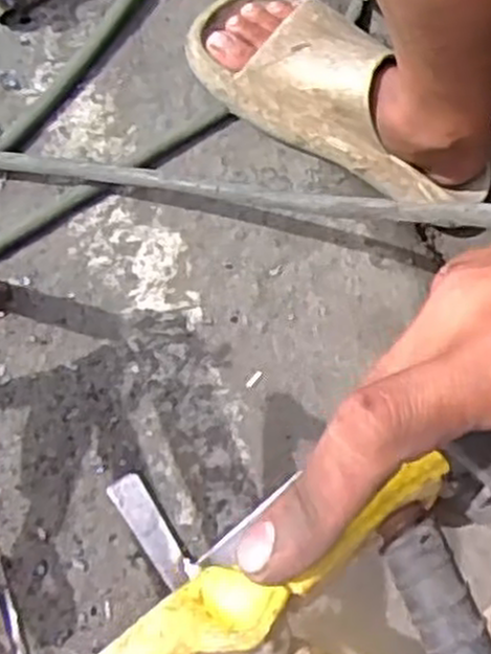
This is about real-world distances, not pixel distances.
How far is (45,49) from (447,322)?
0.583 m

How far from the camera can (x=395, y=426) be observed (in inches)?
7.89

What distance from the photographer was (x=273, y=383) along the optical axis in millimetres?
656

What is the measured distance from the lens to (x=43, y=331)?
66.6cm

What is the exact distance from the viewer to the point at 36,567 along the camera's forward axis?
25.15 inches

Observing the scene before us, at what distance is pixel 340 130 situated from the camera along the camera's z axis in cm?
64.9

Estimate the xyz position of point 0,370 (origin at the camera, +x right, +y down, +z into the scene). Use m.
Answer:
(-0.184, 0.029, 0.663)

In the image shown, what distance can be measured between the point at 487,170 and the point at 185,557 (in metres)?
0.398

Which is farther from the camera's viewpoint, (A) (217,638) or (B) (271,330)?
(B) (271,330)

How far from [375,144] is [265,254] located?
129 mm

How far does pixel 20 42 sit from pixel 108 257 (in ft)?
0.712

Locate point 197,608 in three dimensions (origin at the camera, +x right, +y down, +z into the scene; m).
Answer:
(-0.010, 0.064, 0.210)

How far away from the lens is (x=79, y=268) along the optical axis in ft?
2.203

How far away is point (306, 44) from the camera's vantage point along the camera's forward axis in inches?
25.05

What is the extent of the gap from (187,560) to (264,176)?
0.301m

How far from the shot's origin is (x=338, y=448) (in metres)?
0.203

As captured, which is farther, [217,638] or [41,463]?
[41,463]

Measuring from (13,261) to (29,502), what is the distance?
0.182 metres

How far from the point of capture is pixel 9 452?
2.141ft

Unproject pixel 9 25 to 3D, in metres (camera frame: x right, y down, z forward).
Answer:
(-0.208, -0.267, 0.711)
